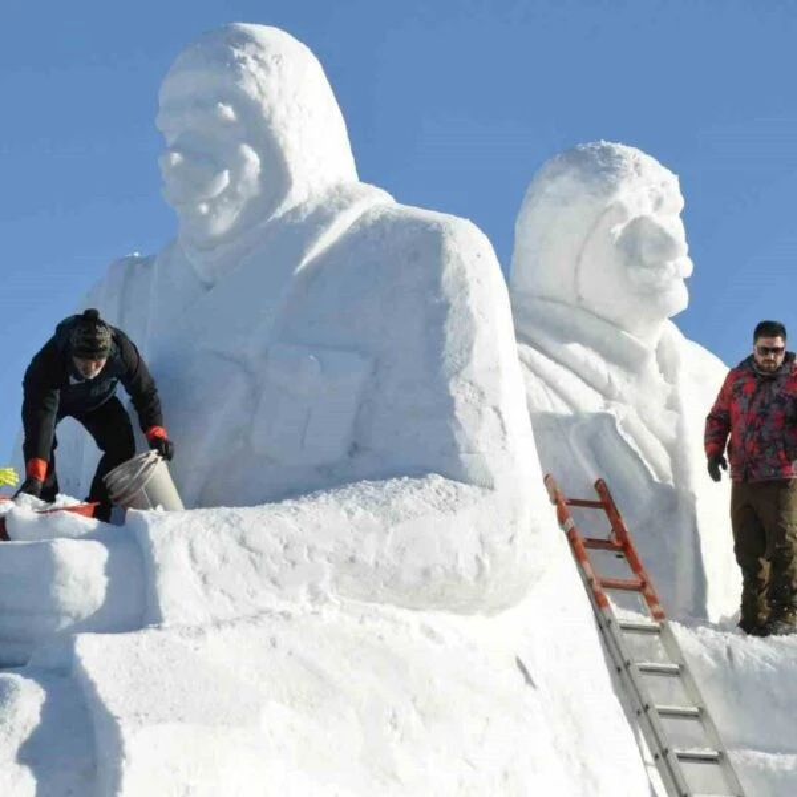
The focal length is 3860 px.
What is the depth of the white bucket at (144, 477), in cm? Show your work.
Endpoints: (104, 480), (173, 480)
True size ≈ 23.9 cm
Apparent size = 173 - 104 = 69 px
Distance from the camera = focal length * true size / apparent size = 3860 * 23.9 / 69 = 1337.0 cm
